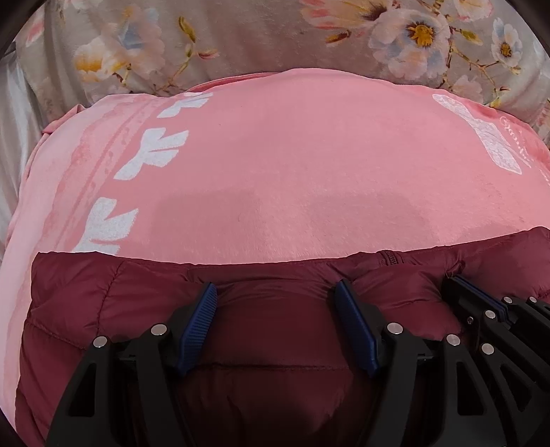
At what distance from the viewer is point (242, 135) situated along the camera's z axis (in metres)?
0.255

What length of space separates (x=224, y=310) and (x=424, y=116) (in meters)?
0.373

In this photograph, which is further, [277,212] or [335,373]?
[277,212]

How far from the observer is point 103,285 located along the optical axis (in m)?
0.113

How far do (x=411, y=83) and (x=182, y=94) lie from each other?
52.5 centimetres

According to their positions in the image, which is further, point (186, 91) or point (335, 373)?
point (186, 91)

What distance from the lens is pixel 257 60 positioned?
1.155 ft

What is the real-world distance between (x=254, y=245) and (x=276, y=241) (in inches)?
0.61

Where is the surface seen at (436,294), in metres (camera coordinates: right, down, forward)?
(0.101, 0.043, 0.103)

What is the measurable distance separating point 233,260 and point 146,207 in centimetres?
11.7

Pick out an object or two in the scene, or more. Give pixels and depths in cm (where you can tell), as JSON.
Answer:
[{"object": "maroon quilted puffer jacket", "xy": [274, 322], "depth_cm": 9.7}, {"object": "pink blanket", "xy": [292, 178], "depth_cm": 19.8}, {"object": "grey floral bedspread", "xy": [257, 37]}]

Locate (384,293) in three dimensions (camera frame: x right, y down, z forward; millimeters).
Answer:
(61, 38, 106)

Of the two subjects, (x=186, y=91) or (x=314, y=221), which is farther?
(x=186, y=91)

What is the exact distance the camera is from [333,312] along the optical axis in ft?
0.338

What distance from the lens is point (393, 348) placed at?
6.1cm

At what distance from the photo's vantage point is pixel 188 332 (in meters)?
0.074

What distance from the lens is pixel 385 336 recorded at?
0.223ft

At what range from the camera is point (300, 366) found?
0.255 ft
